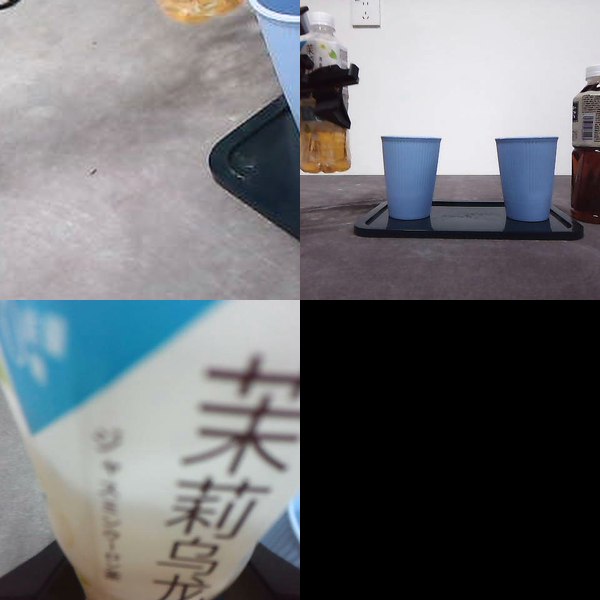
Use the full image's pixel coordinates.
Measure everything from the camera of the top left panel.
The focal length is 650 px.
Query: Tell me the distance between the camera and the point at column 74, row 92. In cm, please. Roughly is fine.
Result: 55 cm
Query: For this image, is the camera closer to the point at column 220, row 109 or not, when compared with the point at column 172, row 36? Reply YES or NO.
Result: YES
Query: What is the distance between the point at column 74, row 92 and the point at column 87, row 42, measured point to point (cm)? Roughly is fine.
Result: 7 cm
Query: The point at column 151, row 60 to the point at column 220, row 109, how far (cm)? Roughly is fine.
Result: 10 cm
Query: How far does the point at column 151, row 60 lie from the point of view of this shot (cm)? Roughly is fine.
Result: 54 cm
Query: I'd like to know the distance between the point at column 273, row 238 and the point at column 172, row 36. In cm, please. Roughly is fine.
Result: 24 cm
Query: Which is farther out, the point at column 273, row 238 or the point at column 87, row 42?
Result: the point at column 87, row 42
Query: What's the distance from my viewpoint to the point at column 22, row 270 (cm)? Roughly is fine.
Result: 41 cm
